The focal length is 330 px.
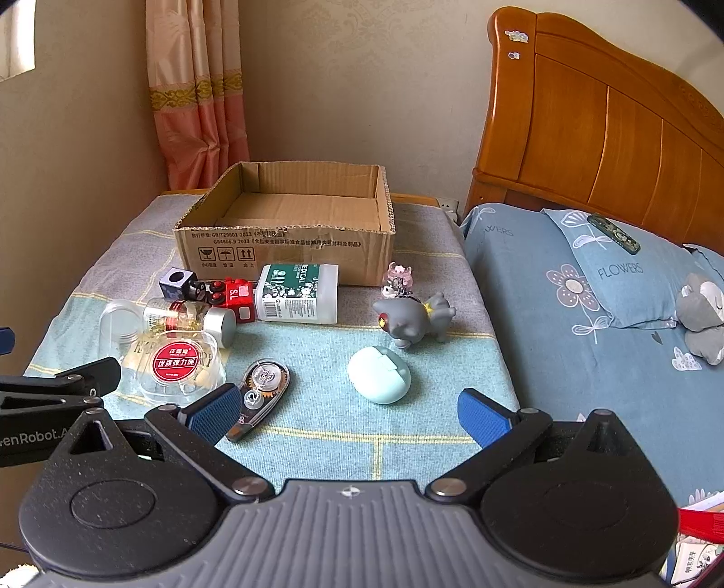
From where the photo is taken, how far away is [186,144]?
0.734m

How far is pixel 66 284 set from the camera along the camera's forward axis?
54.1cm

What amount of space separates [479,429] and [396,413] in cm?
18.3

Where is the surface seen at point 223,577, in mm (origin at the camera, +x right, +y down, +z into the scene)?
(-18, 37, 33)

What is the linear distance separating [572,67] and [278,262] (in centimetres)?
97.8

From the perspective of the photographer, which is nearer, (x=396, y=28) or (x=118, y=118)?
(x=118, y=118)

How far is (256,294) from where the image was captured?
1.097ft

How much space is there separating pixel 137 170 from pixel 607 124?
4.353 feet

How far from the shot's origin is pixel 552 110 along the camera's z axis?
679mm

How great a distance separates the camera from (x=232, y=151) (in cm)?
83.8

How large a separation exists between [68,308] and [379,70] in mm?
993

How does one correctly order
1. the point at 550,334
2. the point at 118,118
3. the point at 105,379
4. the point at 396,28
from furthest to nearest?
1. the point at 396,28
2. the point at 118,118
3. the point at 550,334
4. the point at 105,379

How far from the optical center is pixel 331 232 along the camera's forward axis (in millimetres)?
350

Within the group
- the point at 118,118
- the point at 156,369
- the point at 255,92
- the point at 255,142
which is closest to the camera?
the point at 156,369

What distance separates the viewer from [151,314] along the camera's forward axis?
0.975 feet

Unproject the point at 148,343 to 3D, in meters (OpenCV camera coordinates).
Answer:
(-0.203, 0.033, 0.295)

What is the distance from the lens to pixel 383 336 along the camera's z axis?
354mm

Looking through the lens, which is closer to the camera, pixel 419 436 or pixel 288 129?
pixel 419 436

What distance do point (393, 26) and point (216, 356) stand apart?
101.2 cm

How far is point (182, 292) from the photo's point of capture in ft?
1.060

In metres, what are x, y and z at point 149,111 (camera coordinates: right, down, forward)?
(-0.533, -0.528, 0.659)

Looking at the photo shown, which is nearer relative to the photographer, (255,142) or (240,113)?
(240,113)

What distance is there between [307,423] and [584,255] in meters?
0.733
